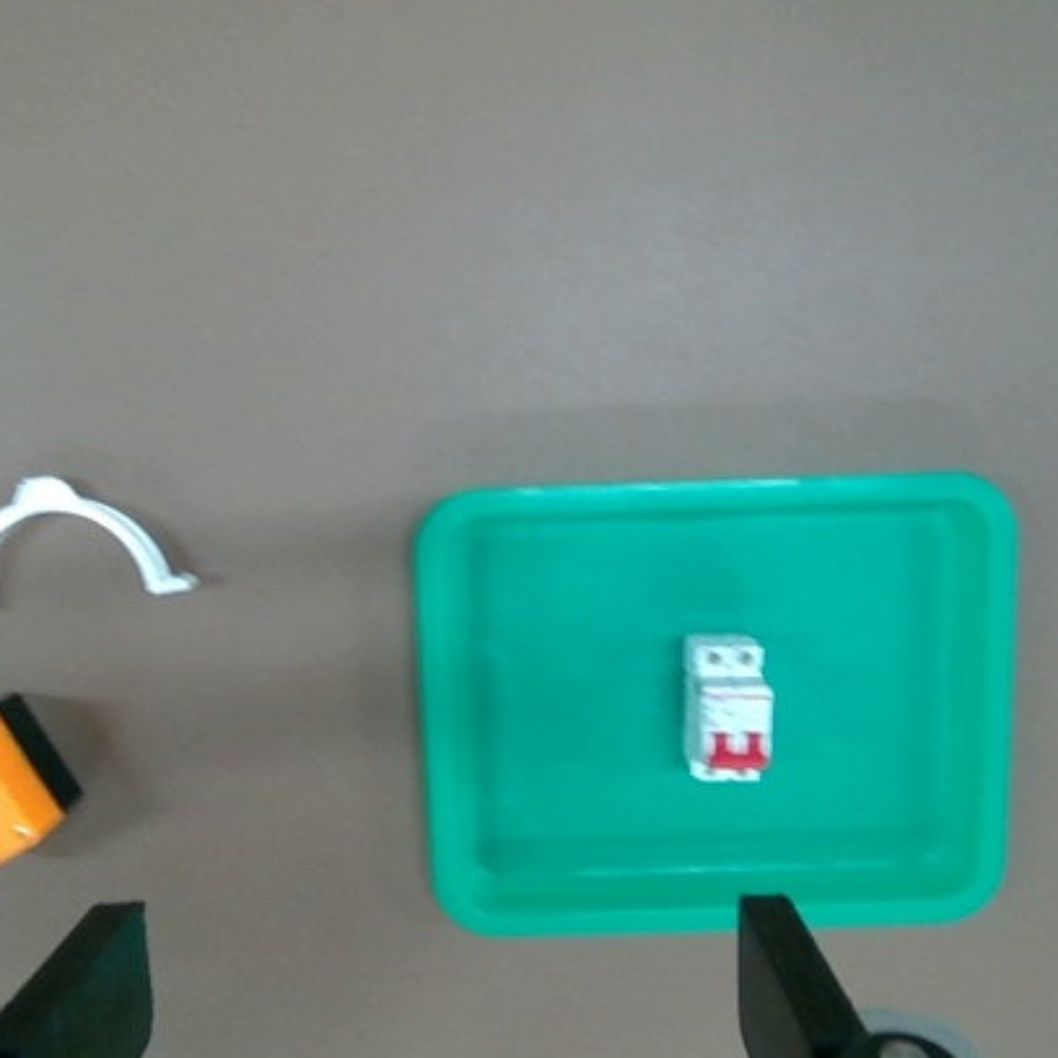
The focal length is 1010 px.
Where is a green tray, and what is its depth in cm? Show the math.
Position in the image: (564, 597)
Edge pixels: (425, 713), (1010, 696)
Size in pixels = √((1010 - 425)² + (713 - 696)²) = 585 px
Actual size ≈ 33.2 cm
Distance = focal length × actual size / size in pixels = 1010 × 33.2 / 585 = 57.3 cm
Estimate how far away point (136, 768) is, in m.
0.607
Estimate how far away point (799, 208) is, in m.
0.553
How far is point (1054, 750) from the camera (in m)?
0.596
